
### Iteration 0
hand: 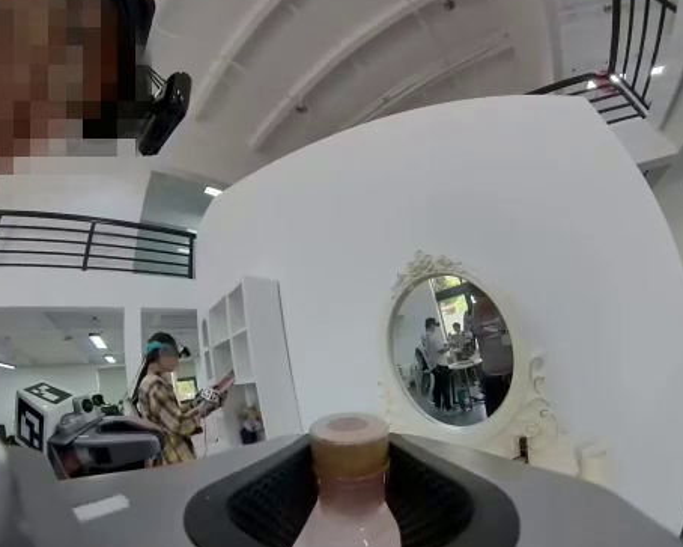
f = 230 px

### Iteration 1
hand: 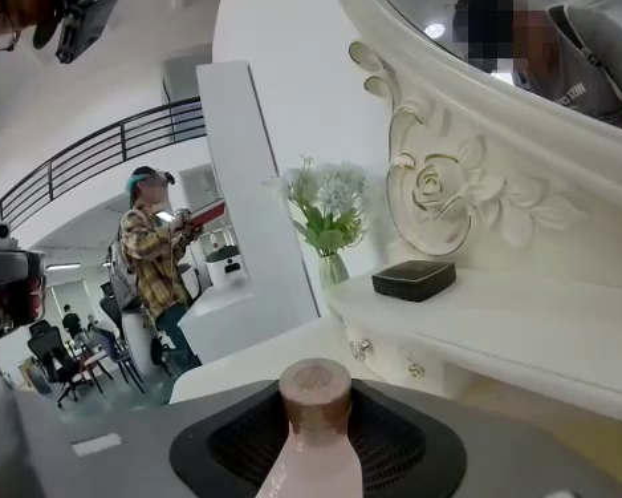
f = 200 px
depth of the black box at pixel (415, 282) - 0.16 m
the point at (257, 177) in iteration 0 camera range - 2.19 m
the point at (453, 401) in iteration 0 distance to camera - 0.71 m
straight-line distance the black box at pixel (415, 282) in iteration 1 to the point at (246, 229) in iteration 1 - 0.81 m
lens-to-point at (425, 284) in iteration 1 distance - 0.16 m
